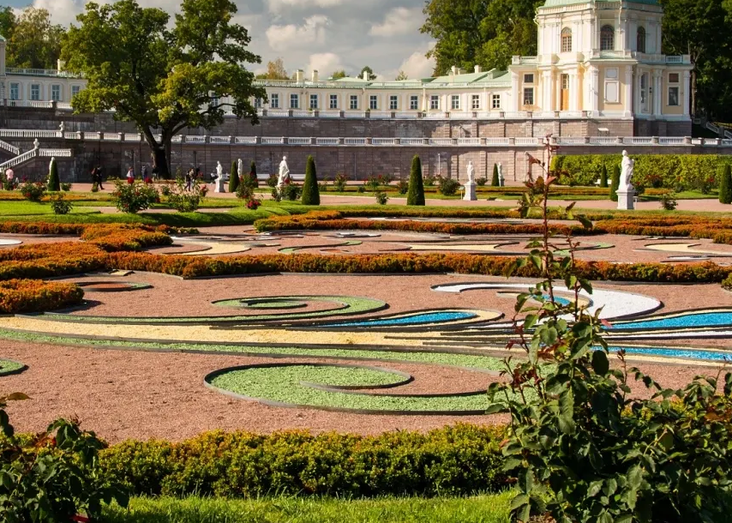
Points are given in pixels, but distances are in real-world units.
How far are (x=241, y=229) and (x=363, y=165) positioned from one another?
47780 mm

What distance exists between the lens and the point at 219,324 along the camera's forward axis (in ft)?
41.8

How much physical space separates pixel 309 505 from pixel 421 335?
233 inches

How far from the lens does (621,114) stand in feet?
262

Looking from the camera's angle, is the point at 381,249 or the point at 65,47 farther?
the point at 65,47

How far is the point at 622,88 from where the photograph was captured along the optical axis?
81032mm

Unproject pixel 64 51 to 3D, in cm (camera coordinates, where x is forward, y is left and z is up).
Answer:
(5462, 1576, 1096)

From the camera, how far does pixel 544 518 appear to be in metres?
6.02

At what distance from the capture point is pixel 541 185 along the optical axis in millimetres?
6043

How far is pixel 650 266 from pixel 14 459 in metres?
13.4

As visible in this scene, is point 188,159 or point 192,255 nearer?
point 192,255

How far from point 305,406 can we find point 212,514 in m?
2.85

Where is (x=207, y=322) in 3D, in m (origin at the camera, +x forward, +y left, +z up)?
(12.81, 1.91, -0.74)

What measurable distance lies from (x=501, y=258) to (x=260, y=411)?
1033 cm

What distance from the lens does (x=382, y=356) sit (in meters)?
11.2

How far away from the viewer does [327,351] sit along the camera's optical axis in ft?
36.9

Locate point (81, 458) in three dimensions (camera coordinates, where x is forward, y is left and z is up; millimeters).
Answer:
(5549, 1487, -1028)

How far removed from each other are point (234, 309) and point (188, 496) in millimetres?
7248

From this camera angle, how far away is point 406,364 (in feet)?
35.3

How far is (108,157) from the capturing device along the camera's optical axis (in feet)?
205

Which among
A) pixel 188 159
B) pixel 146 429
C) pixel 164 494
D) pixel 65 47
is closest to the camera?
pixel 164 494

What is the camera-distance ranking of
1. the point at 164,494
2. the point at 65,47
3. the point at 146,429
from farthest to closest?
the point at 65,47
the point at 146,429
the point at 164,494

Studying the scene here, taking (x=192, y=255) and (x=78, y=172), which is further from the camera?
(x=78, y=172)
